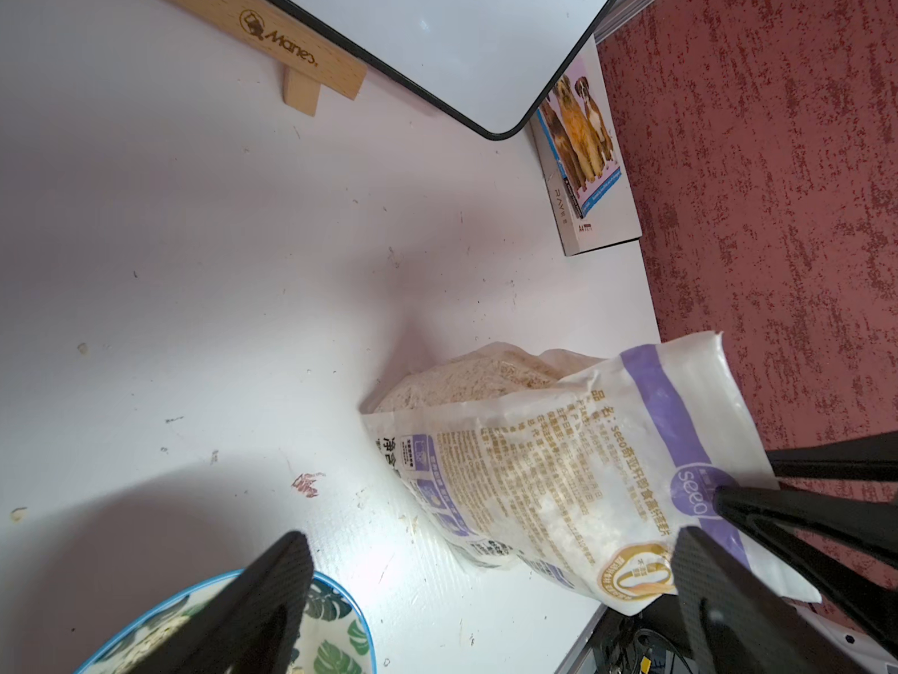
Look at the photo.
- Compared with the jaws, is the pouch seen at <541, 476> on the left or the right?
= right
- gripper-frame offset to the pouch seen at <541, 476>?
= right by 2.2 cm; down by 4.4 cm; forward by 6.3 cm
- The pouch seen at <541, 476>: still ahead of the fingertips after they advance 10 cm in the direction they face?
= no
